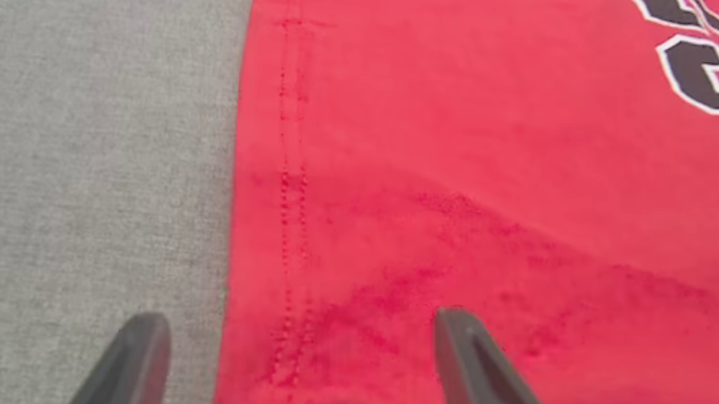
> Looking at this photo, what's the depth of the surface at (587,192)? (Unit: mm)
194
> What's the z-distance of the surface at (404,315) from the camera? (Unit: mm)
153
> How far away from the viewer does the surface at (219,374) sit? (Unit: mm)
131
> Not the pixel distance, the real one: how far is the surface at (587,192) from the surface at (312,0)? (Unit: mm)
124
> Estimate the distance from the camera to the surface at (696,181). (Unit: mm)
204
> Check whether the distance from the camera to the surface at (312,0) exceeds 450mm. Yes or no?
no
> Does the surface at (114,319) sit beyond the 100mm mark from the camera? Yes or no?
yes
